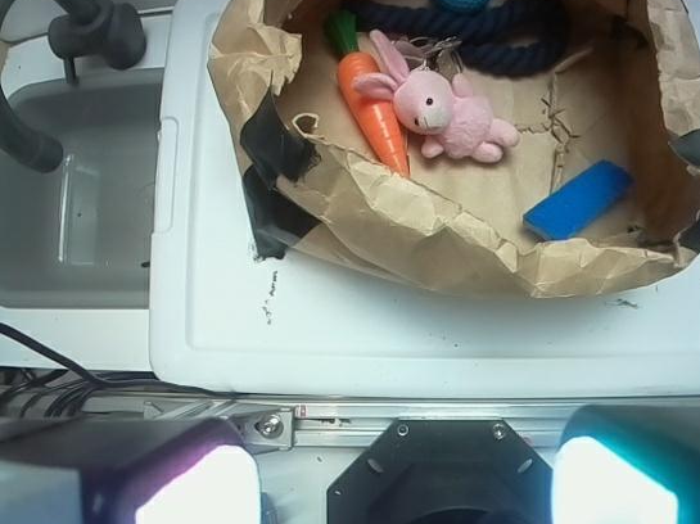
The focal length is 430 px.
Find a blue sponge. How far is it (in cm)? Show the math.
Location: (560, 215)
Edges: (565, 184), (593, 219)
Size in the image = sqrt((593 - 565)^2 + (219 - 184)^2) = 45 px
Actual size: about 2.9 cm
Distance = focal length * actual size / size in the image = 430 * 2.9 / 45 = 27.7 cm
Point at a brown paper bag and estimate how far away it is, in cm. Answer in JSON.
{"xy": [626, 102], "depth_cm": 28.7}
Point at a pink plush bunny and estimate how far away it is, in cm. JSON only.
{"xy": [441, 109], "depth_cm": 25.1}
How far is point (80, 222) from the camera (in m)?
0.30
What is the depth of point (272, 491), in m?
0.28
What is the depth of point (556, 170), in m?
0.28
